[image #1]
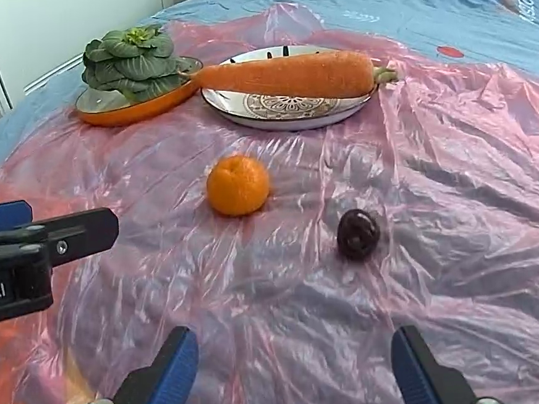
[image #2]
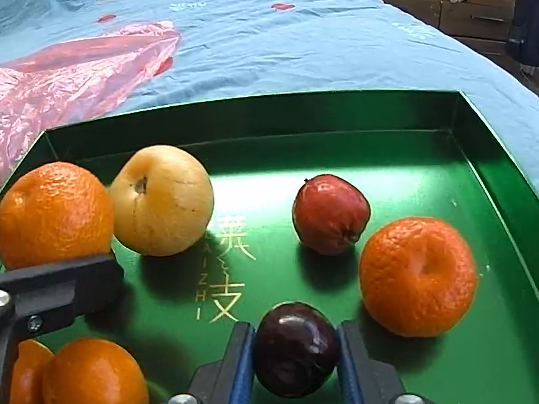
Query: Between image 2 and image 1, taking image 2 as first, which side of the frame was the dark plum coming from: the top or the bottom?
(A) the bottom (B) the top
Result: (A)
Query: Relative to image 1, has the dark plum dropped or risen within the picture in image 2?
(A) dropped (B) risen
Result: (A)
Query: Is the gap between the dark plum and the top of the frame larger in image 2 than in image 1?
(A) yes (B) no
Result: (A)
